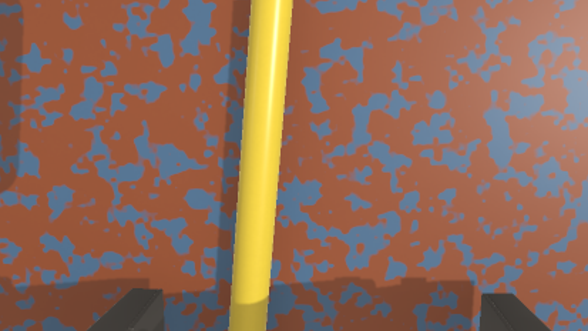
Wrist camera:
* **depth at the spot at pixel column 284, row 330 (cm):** 10.7
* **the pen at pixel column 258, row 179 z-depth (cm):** 9.2
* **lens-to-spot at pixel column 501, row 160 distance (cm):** 9.7
